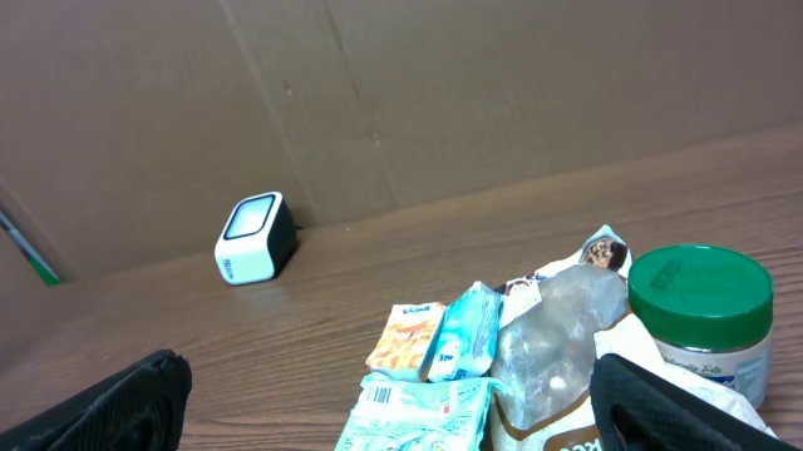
Depth-wise, along the approach, the green-lidded jar near (700, 287) lies in front of the fingers by eleven centimetres.
With respect to the fingers, the teal packet near (469, 330) is located on the right.
The remaining forward travel before the fingers are even with the teal packet near (469, 330) is seventeen centimetres.
The sideways correction needed to align the end effector with the green-lidded jar near (700, 287) is sixteen centimetres to the right.
